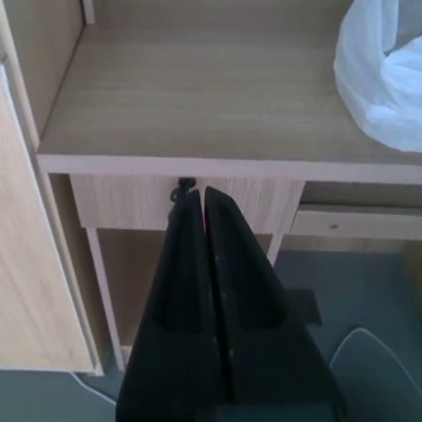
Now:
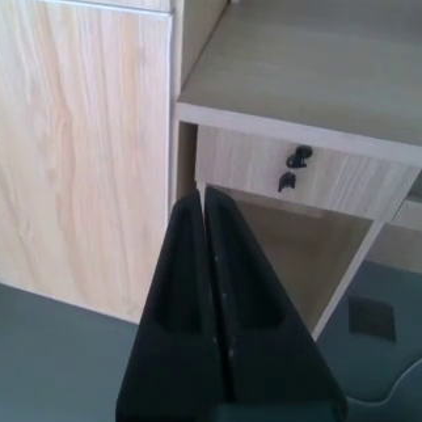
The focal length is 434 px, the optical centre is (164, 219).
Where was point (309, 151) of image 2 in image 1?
[192, 181]
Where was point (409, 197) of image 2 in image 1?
[300, 207]
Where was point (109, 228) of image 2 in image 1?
[3, 290]
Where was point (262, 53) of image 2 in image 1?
[126, 79]
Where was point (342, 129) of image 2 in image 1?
[219, 154]
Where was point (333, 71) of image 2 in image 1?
[202, 89]
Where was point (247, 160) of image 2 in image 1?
[130, 199]
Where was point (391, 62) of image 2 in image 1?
[258, 70]
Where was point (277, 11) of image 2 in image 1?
[136, 28]
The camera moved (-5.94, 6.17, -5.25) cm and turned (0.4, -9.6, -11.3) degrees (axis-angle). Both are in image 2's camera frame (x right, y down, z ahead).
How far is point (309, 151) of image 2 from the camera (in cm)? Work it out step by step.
Match in image 1: (192, 181)
Lens distortion: small
Without the rotation = (192, 181) rotated by (-0.4, 9.6, 11.3) degrees = (273, 197)
Parallax in y = 197 - 151 = 46 px
Pixels from centre = 197 - 219 = -22 px
Depth = (focal length * move down - pixels from centre * move ahead) / parallax = (434 * 6.17 - (-22) * (-5.25)) / 46 = (2677.78 - 115.5) / 46 = 2562.28 / 46 = 55.7 cm
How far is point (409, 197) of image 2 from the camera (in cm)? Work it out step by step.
Match in image 1: (300, 207)
Lens distortion: small
Without the rotation = (300, 207) rotated by (-0.4, 9.6, 11.3) degrees = (384, 246)
Parallax in y = 246 - 197 = 49 px
Pixels from centre = 246 - 219 = 27 px
Depth = (focal length * move down - pixels from centre * move ahead) / parallax = (434 * 6.17 - 27 * (-5.25)) / 49 = (2677.78 - (-141.75)) / 49 = 2819.53 / 49 = 57.5 cm
